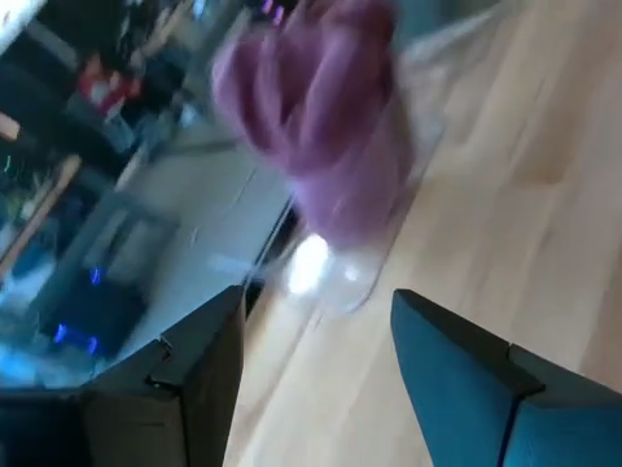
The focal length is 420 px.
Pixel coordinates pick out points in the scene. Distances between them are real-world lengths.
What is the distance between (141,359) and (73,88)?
3.31 metres

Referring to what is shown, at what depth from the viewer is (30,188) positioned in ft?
8.73

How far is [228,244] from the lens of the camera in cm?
234.5

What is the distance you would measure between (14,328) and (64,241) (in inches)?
24.16

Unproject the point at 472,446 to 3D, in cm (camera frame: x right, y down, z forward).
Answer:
(2.7, 3.6, 7.2)

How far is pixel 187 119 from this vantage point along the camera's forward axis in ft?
10.43

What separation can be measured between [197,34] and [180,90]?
1.386 ft

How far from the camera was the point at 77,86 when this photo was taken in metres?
2.79

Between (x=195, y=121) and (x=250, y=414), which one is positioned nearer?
(x=250, y=414)

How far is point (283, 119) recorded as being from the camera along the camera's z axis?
1.312 ft

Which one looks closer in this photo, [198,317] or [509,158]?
[198,317]

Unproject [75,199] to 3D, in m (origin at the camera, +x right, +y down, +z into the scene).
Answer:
(-1.553, -0.226, 2.680)

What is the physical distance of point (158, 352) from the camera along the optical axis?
67 mm

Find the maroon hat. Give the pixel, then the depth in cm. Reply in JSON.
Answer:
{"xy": [318, 117], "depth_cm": 37.4}

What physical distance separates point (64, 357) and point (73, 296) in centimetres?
43.0

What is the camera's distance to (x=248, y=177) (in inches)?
103.31

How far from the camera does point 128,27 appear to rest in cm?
286.8

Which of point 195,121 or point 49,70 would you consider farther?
point 195,121
